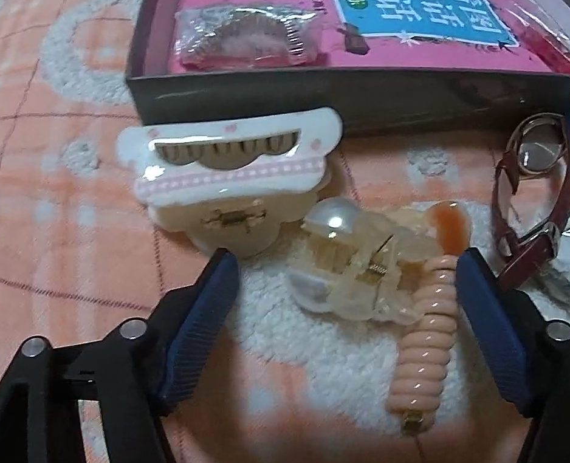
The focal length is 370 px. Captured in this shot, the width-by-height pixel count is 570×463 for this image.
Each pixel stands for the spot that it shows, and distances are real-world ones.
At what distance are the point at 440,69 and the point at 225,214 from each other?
0.090 m

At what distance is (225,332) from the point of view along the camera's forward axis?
120mm

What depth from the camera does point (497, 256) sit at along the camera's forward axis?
0.445ft

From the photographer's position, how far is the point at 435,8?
0.192m

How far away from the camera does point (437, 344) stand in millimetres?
109

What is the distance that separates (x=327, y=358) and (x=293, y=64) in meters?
0.124

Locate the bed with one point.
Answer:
(11, 202)

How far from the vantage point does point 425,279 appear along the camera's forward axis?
11.6cm

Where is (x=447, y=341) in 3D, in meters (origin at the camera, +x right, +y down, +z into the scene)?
(0.050, 0.038, 0.110)

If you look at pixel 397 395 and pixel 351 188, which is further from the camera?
pixel 351 188

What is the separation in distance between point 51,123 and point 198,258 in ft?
0.321

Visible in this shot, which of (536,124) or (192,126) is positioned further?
(536,124)

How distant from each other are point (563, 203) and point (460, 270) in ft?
0.188

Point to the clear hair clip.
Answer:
[358, 262]

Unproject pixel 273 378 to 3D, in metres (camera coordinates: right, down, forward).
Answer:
(-0.005, 0.048, 0.115)

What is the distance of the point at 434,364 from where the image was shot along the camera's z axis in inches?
4.23

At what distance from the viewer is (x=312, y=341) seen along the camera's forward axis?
12.0 centimetres

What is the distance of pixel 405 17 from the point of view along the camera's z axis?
0.184 metres

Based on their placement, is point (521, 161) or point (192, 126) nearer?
point (192, 126)
